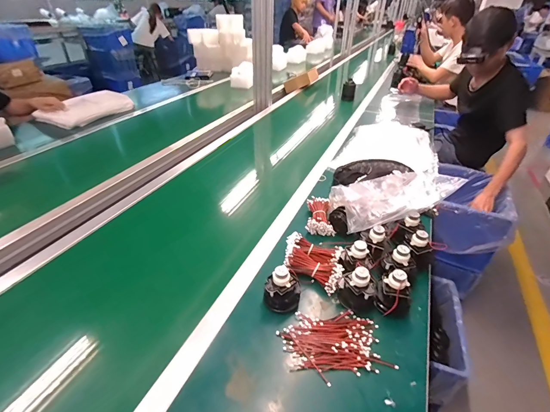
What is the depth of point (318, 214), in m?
0.75
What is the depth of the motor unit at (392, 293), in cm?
54.2
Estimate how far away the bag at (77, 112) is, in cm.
139.7
